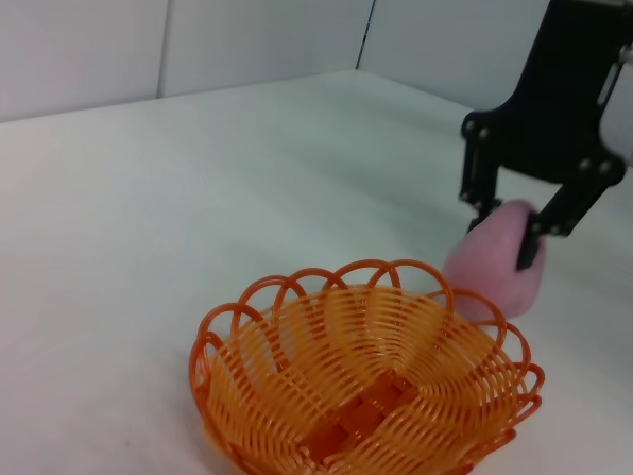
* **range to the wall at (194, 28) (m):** 0.550
